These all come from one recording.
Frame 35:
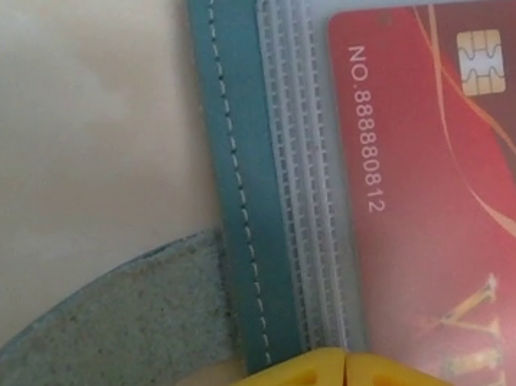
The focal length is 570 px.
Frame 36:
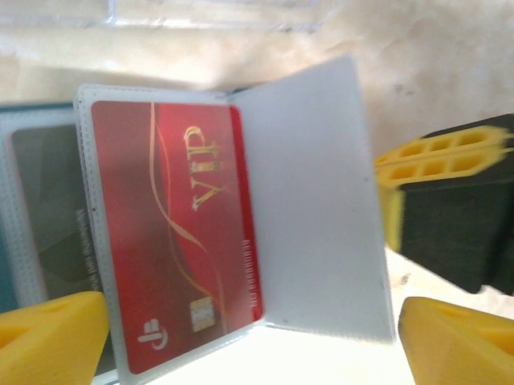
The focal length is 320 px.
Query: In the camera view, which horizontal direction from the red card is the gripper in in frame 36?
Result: right
